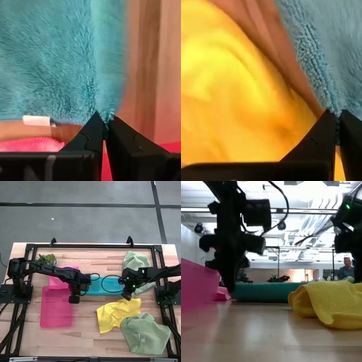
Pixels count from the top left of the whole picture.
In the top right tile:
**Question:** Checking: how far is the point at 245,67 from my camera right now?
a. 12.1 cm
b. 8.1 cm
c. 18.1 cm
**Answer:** c

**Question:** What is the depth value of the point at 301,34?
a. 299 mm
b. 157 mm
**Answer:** b

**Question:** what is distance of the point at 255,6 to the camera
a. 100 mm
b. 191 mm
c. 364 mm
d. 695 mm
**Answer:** b

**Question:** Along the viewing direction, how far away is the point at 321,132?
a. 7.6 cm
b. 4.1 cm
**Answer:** a

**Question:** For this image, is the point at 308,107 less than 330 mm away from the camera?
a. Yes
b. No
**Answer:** a

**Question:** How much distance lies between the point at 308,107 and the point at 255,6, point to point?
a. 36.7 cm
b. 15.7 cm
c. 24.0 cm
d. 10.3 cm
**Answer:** d

